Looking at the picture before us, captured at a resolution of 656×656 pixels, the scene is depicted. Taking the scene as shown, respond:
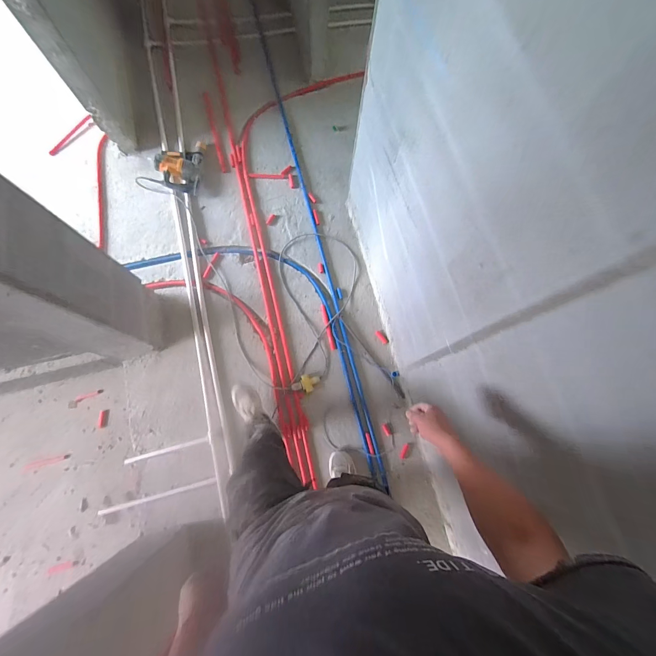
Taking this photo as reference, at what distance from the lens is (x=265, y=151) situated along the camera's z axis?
1.857 meters

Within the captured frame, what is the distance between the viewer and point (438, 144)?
761 millimetres

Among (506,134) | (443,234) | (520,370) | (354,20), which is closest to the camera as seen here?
(506,134)

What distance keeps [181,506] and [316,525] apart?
128.0 centimetres

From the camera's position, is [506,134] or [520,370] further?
[520,370]

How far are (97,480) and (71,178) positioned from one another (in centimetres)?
164.6

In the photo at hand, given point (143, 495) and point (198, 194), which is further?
point (198, 194)

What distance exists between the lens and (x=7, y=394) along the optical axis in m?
1.717

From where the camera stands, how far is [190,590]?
593 millimetres

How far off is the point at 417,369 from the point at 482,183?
0.780 m

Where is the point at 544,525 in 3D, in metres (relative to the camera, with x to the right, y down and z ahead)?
(0.285, 0.260, 0.415)

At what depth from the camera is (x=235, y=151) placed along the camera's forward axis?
71.99 inches

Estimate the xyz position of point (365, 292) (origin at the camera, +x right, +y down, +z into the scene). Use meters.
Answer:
(0.195, -0.184, 1.654)

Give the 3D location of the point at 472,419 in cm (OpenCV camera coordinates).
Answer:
(42.8, 27.1, 93.2)

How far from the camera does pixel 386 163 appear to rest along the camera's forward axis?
1116 millimetres

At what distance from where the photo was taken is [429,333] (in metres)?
1.079

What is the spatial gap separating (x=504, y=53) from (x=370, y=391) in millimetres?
1265

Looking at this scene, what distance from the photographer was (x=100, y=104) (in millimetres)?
1544

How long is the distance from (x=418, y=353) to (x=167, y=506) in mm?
1279

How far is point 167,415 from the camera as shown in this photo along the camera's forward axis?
1488 millimetres

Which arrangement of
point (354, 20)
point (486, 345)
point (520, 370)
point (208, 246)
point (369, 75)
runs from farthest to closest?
point (354, 20) → point (208, 246) → point (369, 75) → point (486, 345) → point (520, 370)

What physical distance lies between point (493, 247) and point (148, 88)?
2224 mm

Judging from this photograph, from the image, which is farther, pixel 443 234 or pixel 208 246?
pixel 208 246
